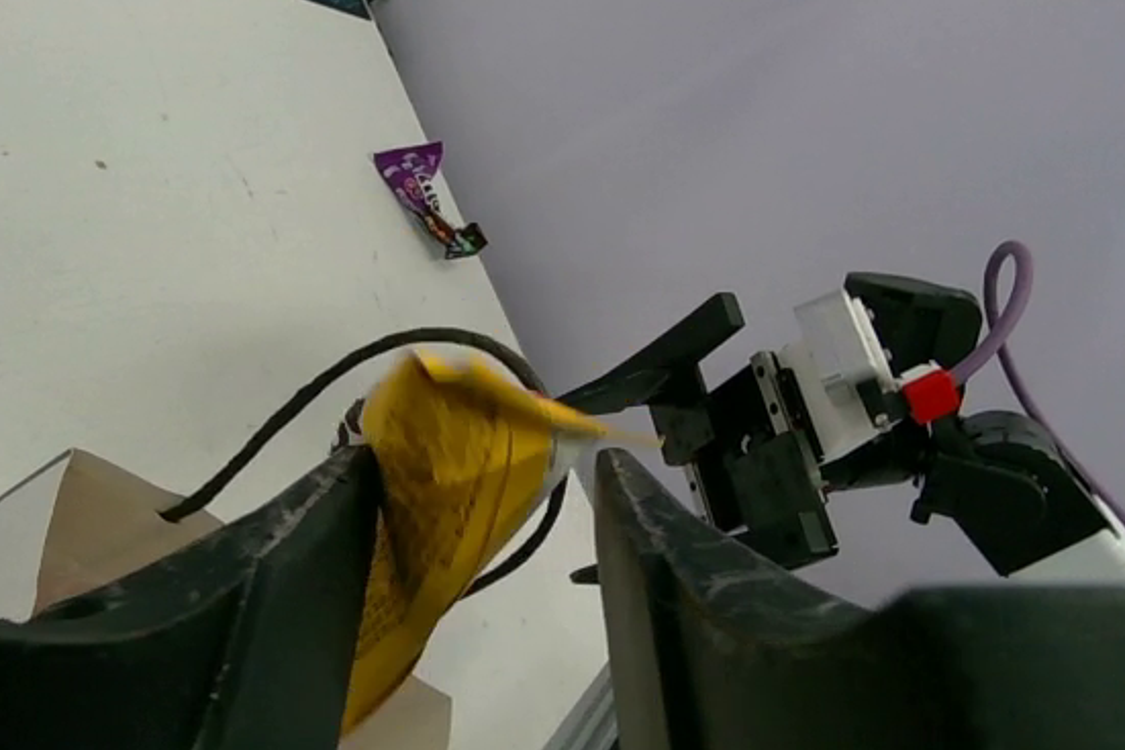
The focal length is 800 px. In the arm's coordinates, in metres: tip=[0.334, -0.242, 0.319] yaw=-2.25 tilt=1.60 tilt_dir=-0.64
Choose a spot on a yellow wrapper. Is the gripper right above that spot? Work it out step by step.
Yellow wrapper: at (470, 448)
Going straight down, the gripper lands at: (482, 463)
Offset right in the image ≈ -0.011 m
Offset up in the image ≈ -0.007 m
Image right, in the arm's axes = (cos(yaw), sin(yaw)) = (cos(-2.25), sin(-2.25)) = (-0.628, -0.778)
Image up, in the arm's axes = (-sin(yaw), cos(yaw)) = (0.778, -0.628)
Move = offset right × image right + offset up × image up = -0.011 × (-0.628, -0.778) + (-0.007) × (0.778, -0.628) = (0.001, 0.013) m
Target = tip + move = (0.334, -0.242) + (0.001, 0.013) = (0.335, -0.229) m
Length of the move = √(0.001² + 0.013²) = 0.013 m
Lined up (within 0.02 m)? 0.013 < 0.02, so yes
